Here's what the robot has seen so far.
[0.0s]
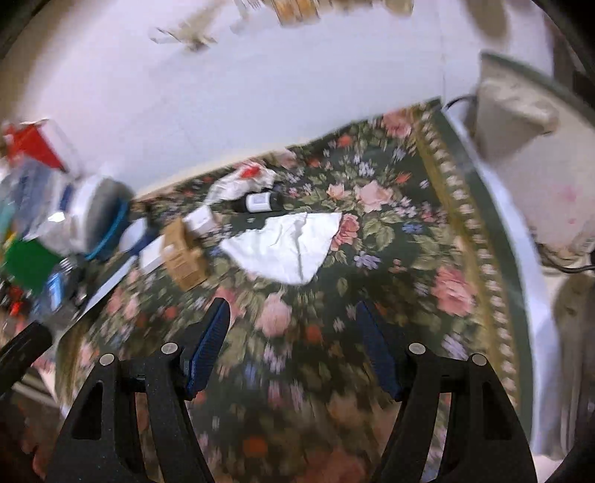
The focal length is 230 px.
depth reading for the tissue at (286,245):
28.0 centimetres.
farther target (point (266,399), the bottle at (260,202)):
The bottle at (260,202).
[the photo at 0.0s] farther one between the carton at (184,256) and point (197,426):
The carton at (184,256).
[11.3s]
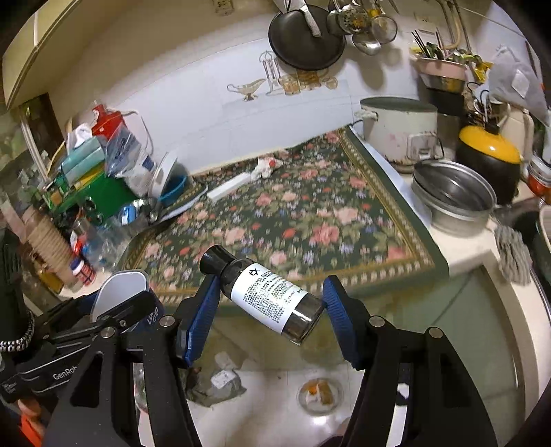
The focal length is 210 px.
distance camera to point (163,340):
6.3 centimetres.
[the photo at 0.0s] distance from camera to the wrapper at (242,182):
34.7 centimetres.
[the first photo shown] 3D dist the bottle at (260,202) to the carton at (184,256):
13.2 centimetres.
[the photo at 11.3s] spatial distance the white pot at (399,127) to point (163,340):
58.2 centimetres.
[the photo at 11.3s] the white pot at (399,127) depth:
41.3 centimetres.
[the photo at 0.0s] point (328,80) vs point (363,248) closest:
Point (363,248).
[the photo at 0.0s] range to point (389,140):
30.7 centimetres.
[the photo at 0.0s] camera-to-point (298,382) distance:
18.5 centimetres.
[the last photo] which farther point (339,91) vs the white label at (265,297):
Point (339,91).
